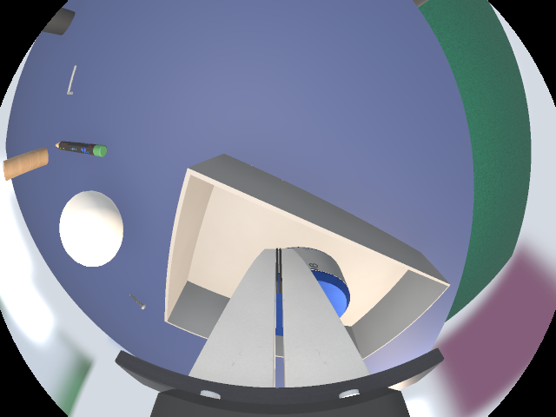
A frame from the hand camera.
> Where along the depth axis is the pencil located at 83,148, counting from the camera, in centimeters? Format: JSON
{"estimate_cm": 9.6}
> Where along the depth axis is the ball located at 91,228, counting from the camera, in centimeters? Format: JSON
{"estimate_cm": 8.4}
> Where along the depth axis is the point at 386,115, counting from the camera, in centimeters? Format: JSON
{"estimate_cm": 10.4}
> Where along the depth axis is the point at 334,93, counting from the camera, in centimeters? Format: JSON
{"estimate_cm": 10.1}
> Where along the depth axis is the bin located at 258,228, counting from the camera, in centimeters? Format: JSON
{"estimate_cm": 13.4}
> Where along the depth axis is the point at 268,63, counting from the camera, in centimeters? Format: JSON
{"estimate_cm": 9.3}
